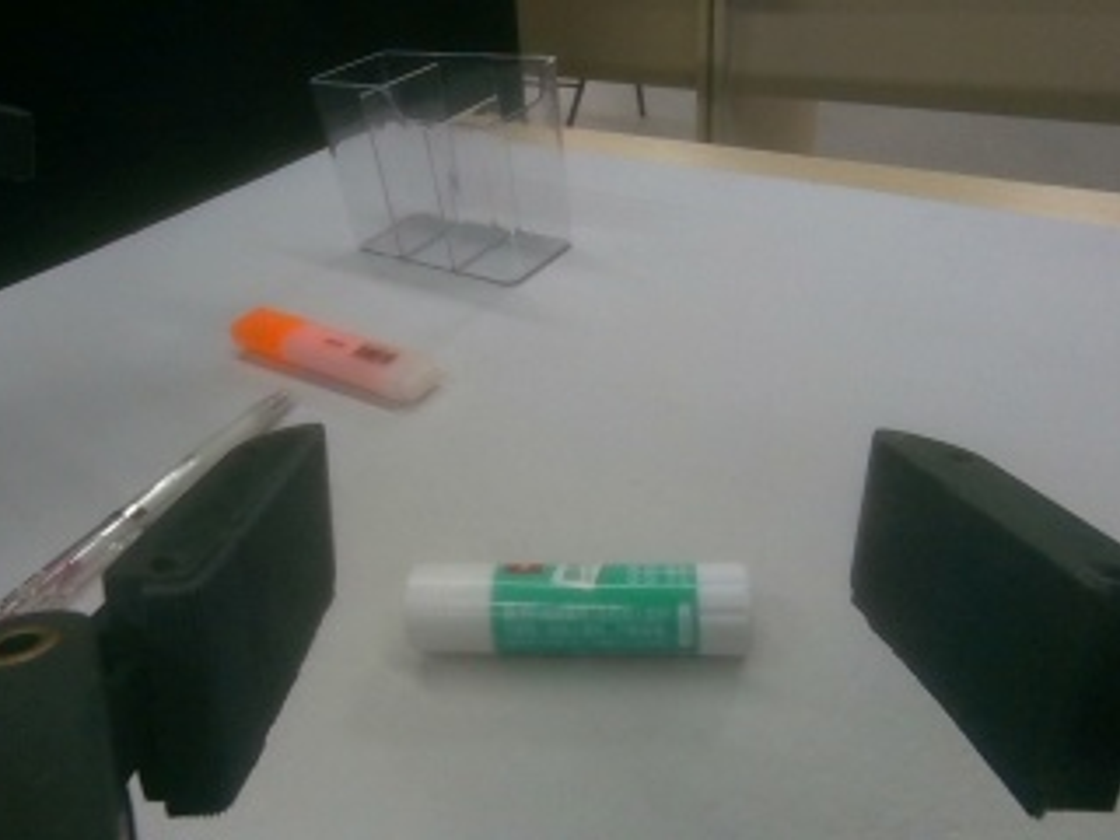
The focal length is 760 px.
Estimate the glue stick at [523, 607]'s real width, not how big it looks in the image.
2.4 centimeters
What is the true 3D distance from the glue stick at [523, 607] to the orange highlighter at [386, 372]?
15.5 centimeters
Figure out the length of the glue stick at [523, 607].
9.4 centimeters
